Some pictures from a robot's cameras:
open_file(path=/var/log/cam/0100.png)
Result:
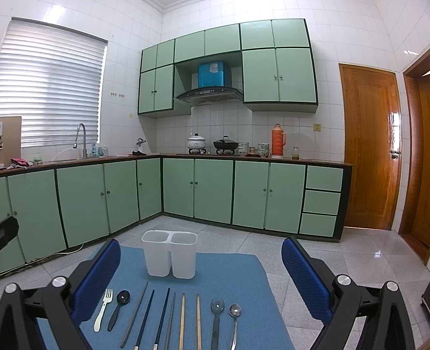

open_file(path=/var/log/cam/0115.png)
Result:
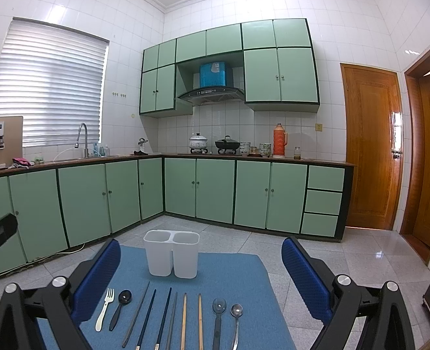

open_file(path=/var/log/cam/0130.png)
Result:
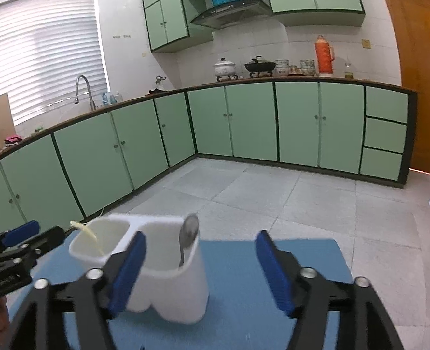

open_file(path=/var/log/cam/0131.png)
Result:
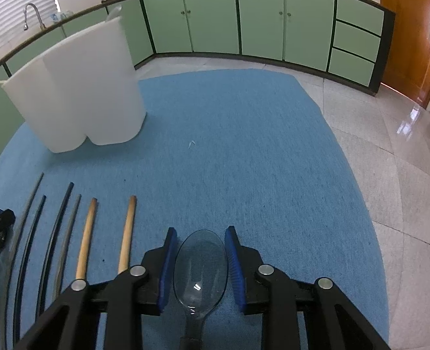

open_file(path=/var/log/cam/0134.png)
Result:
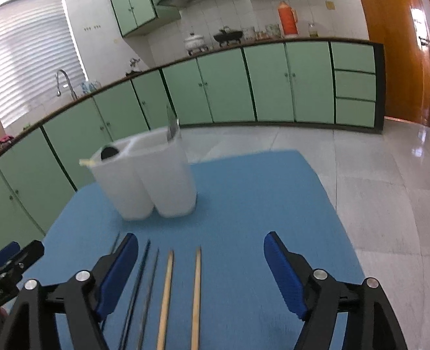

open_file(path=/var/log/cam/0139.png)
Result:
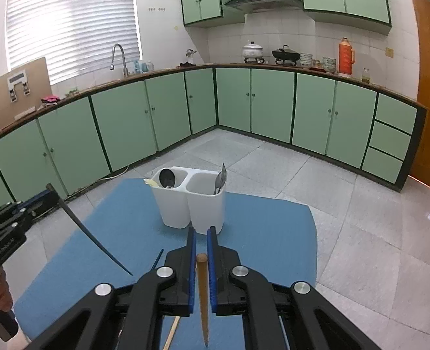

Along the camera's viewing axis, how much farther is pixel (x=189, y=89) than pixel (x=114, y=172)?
0.9 ft.
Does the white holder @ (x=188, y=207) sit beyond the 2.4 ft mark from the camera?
No.
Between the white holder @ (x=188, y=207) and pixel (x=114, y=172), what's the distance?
4.7 ft.
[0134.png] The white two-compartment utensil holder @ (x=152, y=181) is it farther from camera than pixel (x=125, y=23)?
No.
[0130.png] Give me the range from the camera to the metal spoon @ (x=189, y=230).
0.6 ft.
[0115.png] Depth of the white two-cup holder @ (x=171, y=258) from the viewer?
1.7 ft.
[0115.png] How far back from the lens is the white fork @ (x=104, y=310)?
1.1 ft.
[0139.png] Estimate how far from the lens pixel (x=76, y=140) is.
4.0 ft.
